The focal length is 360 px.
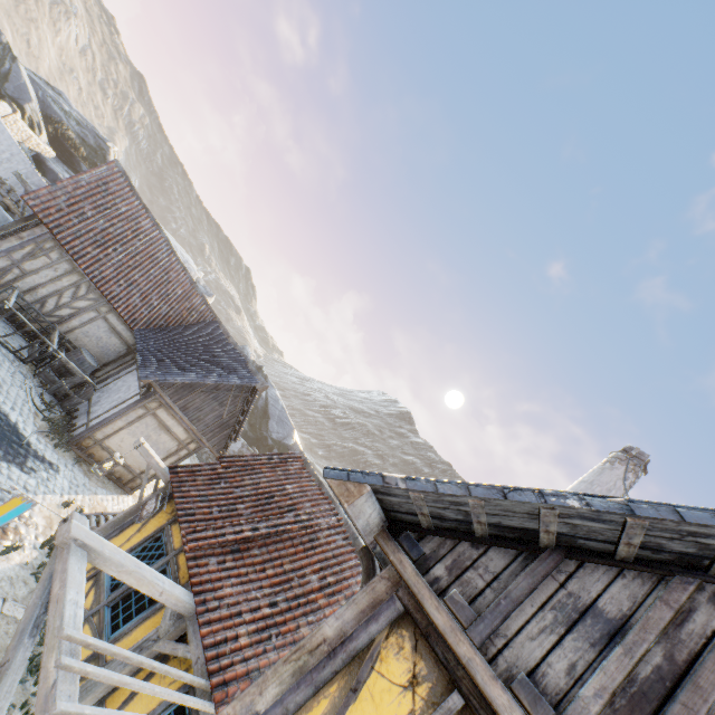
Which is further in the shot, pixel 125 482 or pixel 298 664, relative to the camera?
pixel 125 482

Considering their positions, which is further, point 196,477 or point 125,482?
point 125,482

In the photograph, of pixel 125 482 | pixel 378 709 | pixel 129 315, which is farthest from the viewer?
pixel 129 315

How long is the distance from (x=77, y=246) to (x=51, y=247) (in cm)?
71

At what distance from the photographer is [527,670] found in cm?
228

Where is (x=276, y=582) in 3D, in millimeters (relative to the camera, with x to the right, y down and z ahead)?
(-1629, 4528, 7191)

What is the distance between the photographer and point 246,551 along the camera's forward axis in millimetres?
7637

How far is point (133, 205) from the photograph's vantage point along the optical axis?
15.0 meters

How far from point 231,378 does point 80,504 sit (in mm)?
5523

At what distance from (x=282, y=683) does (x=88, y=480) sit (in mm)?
11487

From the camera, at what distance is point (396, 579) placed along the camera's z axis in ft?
10.3

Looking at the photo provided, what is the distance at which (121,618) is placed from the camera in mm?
6805

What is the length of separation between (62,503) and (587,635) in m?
11.9

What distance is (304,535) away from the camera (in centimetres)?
844

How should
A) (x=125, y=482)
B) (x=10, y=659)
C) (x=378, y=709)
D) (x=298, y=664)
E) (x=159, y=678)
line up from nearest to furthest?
(x=378, y=709) → (x=298, y=664) → (x=10, y=659) → (x=159, y=678) → (x=125, y=482)

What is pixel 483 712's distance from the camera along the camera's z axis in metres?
2.35

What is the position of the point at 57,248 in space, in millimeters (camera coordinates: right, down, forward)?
(-10344, -3756, 12328)

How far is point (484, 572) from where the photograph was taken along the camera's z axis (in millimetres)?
2756

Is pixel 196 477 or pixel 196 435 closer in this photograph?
pixel 196 477

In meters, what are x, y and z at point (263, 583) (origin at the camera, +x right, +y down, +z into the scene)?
(-1.86, 4.46, 7.05)

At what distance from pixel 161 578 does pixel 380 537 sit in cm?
464

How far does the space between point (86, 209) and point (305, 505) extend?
13195 millimetres

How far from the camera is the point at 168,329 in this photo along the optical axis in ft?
51.6
